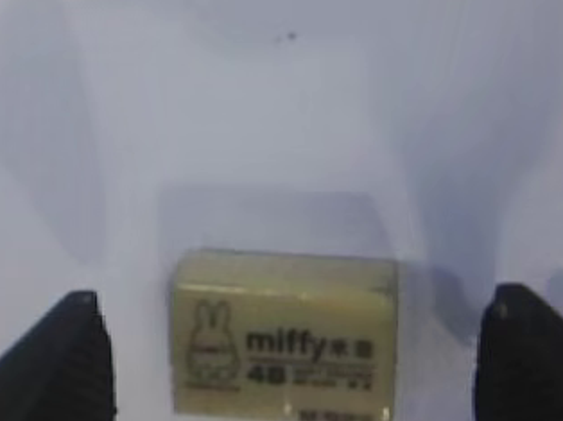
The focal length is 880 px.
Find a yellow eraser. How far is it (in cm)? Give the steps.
Pixel: (284, 335)
Endpoints: (170, 332), (399, 345)
Apparent size = √((399 − 170)² + (345 − 332)²) = 229 px
Real size ≈ 3.2 cm
Depth = focal length × real size / apparent size = 880 × 3.2 / 229 = 12.3 cm
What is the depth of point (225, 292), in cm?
12.3
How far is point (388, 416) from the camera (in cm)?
12.3
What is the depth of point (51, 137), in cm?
13.4
